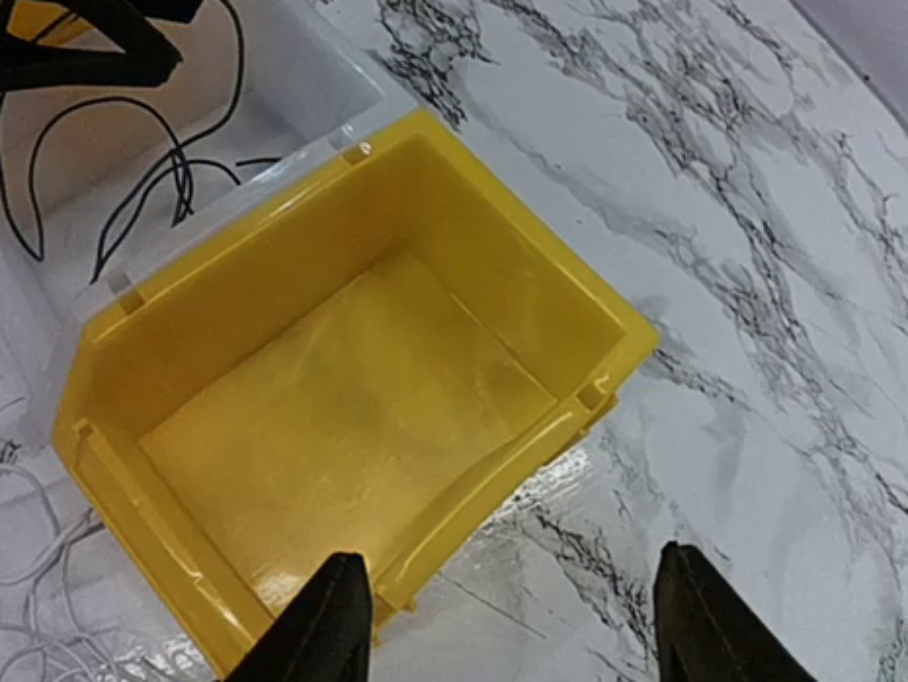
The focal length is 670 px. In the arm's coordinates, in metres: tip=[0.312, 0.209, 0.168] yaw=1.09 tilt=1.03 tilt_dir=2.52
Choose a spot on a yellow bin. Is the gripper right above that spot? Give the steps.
Yellow bin: pixel (344, 376)
Spot straight below the gripper: (417, 605)
Gap right in the image ≈ -0.032 m
Gap up in the image ≈ 0.089 m
Image right, in the arm's axes = (cos(yaw), sin(yaw)) = (cos(1.09), sin(1.09)) = (0.462, 0.887)
Image up, in the arm's axes = (-sin(yaw), cos(yaw)) = (-0.887, 0.462)
Move = gap right · image right + gap up · image up = -0.032 · (0.462, 0.887) + 0.089 · (-0.887, 0.462) = (-0.094, 0.013) m
Goal = tip + move = (0.312, 0.209) + (-0.094, 0.013) = (0.218, 0.222) m
Length of the move = √((-0.094)² + 0.013²) = 0.095 m
Lined up (within 0.02 m)? 0.095 ≥ 0.02, so no
